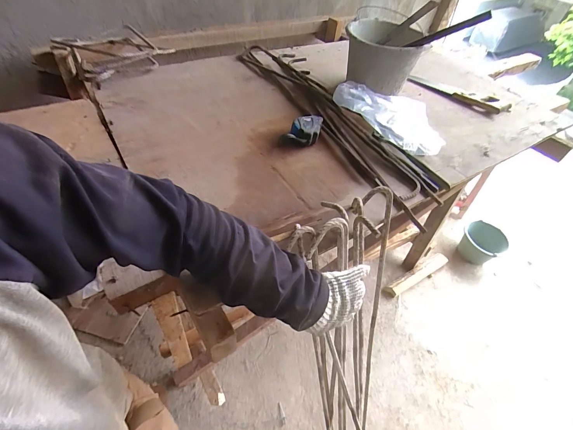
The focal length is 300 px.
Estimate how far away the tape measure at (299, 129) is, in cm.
70.0
